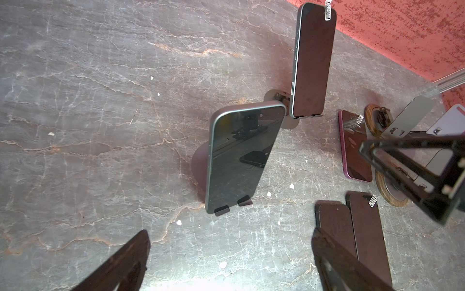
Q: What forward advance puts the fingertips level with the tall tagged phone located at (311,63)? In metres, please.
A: 0.210 metres
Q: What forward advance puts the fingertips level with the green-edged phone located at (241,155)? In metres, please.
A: 0.078 metres
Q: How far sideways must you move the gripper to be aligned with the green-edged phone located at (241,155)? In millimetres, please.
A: 12 millimetres to the right
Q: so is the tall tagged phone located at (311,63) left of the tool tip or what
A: No
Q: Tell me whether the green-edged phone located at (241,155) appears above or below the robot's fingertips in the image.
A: Above
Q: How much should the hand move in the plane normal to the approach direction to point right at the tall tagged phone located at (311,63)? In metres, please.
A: 0.126 metres to the right / 0.079 metres up
